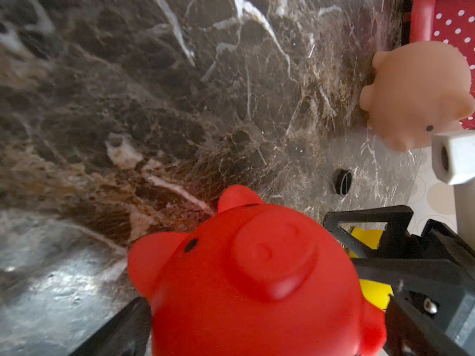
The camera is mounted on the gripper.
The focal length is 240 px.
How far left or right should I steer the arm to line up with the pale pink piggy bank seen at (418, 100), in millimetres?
160 mm to the right.
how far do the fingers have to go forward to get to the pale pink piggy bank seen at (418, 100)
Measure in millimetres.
~193 mm.
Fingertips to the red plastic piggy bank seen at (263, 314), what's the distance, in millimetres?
~9 mm.
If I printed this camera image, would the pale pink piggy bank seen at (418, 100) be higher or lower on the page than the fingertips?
Higher.
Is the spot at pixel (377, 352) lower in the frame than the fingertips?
Yes.
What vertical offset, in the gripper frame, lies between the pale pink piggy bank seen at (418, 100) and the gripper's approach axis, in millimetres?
43 mm up.
